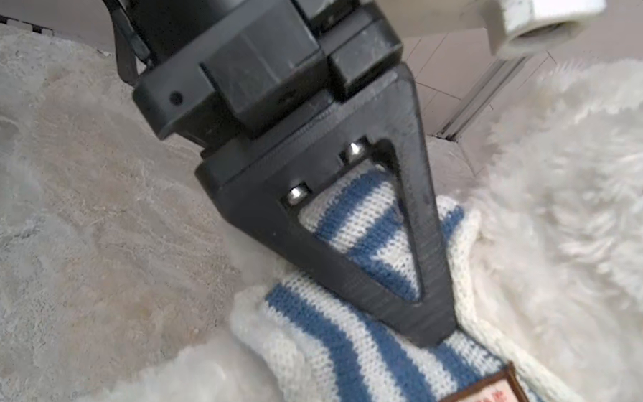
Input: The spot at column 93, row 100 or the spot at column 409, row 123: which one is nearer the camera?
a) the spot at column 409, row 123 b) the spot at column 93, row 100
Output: a
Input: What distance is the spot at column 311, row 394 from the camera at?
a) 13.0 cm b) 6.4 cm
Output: a
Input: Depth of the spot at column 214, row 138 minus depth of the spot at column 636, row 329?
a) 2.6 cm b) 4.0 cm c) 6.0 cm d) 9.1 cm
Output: a
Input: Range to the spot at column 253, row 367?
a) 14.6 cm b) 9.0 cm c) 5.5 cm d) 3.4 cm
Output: a
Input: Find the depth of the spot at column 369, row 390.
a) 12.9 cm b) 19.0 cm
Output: a
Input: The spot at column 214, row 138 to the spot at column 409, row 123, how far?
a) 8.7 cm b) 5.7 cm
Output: b
